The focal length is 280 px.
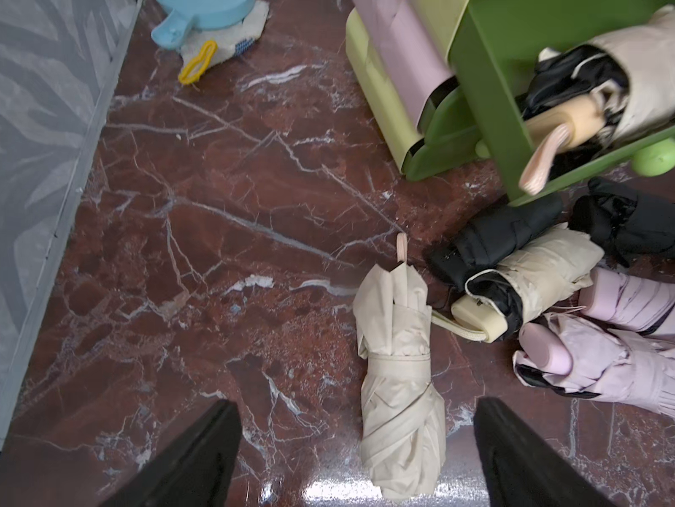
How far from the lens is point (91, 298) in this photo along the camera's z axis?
0.33 metres

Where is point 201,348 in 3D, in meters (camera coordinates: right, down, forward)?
(-0.143, 0.094, 0.311)

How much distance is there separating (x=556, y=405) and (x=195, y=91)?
1.879 ft

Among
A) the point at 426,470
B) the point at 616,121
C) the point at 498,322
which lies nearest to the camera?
the point at 616,121

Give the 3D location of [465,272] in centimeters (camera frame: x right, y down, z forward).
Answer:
(13.4, 1.9, 28.9)

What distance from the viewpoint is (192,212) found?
35.4 centimetres

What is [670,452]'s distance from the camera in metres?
0.27

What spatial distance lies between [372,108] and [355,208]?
0.12 metres

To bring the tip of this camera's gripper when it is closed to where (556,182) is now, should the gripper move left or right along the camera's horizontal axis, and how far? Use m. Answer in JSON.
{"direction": "right", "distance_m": 0.128}

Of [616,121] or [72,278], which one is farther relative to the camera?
[72,278]

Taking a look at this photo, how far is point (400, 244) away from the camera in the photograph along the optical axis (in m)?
0.33

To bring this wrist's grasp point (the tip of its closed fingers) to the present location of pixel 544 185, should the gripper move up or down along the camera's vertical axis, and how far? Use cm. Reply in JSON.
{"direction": "up", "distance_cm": 8.9}

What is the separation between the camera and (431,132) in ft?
0.84

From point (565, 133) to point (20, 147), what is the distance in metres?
0.55

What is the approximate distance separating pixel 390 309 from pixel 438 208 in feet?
0.52

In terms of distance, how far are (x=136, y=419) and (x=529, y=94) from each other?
0.43 m

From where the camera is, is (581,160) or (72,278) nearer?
(581,160)

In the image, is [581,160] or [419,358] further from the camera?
[419,358]

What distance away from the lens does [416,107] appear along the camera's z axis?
25.3 centimetres

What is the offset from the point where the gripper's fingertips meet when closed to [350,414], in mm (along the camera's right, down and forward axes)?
(8, 104, 196)

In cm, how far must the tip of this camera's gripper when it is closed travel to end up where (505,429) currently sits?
4.5

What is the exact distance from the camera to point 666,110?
0.529 feet

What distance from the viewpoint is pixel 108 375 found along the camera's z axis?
0.30 m

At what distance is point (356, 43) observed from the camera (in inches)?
14.01

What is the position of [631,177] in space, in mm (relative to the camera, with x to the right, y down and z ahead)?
(408, -99, 364)

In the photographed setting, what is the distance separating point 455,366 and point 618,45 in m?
0.28

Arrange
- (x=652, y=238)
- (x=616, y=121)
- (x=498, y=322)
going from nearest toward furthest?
(x=616, y=121)
(x=498, y=322)
(x=652, y=238)
